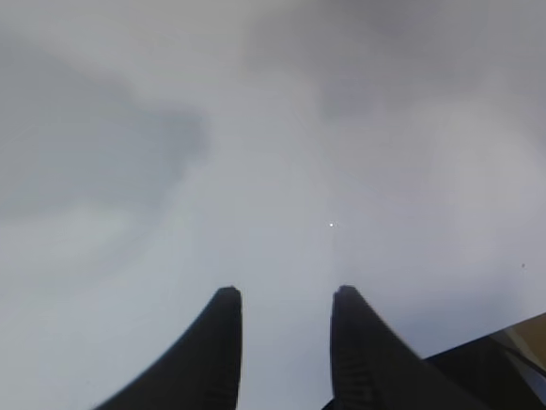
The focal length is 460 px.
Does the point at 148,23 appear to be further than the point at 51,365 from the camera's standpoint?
No

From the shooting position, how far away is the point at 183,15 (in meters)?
0.212

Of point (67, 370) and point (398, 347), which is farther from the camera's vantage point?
point (67, 370)

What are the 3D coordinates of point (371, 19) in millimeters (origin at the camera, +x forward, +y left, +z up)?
(227, -49, 92)

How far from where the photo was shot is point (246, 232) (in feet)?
0.779

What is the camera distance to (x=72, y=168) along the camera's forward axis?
0.217 metres

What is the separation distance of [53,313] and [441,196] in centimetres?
20.8

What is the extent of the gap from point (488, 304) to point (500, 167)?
0.263ft

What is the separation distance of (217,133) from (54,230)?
8.9 cm

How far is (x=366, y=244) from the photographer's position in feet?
0.822

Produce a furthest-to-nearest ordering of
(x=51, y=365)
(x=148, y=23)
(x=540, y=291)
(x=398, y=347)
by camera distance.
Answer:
(x=540, y=291)
(x=51, y=365)
(x=148, y=23)
(x=398, y=347)

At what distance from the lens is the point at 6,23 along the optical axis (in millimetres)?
201

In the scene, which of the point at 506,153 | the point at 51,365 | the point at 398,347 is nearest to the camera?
the point at 398,347

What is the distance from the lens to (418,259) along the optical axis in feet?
0.846

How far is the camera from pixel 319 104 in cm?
23.1

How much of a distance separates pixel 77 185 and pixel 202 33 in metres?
0.092

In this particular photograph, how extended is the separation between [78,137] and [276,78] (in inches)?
3.81

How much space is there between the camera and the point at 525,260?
0.270 metres

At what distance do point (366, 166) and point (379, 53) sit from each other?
57 mm

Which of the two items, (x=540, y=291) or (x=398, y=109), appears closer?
(x=398, y=109)

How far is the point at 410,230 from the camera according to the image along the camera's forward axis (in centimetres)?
25.4

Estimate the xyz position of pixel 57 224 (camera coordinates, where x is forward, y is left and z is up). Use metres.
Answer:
(0.221, 0.101, -0.009)

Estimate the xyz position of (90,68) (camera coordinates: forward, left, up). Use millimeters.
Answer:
(210, 82, 62)
